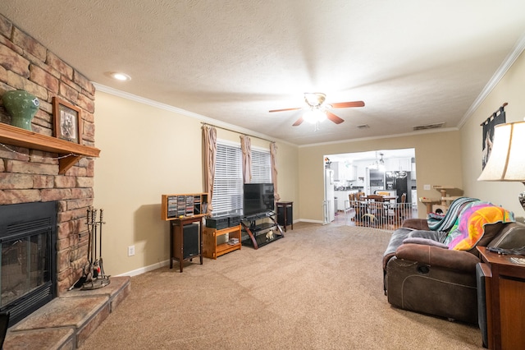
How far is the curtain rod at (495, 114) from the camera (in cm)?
275.6
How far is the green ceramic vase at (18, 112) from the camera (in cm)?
174.9
